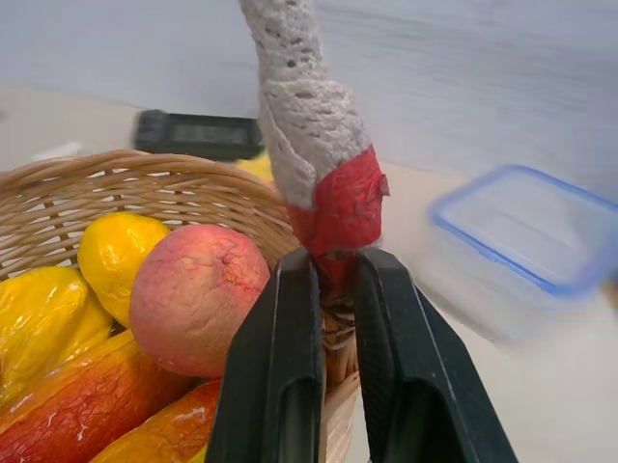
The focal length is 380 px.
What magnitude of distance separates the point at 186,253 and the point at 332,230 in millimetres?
86

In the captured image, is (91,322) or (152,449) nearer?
(152,449)

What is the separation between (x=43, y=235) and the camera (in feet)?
0.715

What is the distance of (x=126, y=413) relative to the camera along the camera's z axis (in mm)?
159

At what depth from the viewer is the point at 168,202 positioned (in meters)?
0.223

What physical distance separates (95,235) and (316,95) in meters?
0.165

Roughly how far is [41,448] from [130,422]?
31 mm

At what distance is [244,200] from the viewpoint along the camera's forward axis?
19.9 centimetres

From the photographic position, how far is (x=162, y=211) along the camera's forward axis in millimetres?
224

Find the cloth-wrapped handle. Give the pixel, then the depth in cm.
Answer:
(306, 124), 7.8 cm

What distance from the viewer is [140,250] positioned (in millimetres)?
196

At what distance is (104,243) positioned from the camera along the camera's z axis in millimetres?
193

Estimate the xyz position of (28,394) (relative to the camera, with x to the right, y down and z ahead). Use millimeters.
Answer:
(-116, 69, 159)

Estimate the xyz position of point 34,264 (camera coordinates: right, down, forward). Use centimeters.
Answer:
(-15.8, 2.0, 22.1)

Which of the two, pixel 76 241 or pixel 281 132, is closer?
pixel 281 132

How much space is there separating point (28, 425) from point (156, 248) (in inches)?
3.25

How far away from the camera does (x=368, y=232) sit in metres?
0.081

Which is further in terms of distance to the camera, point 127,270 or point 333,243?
point 127,270
